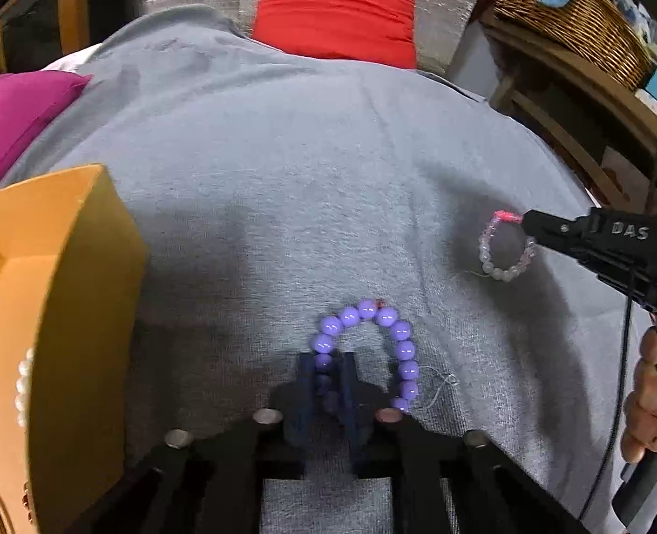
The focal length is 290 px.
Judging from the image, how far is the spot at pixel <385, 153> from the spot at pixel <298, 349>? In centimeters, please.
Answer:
18.1
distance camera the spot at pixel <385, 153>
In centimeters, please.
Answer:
22.8
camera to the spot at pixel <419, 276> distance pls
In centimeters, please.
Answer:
15.7
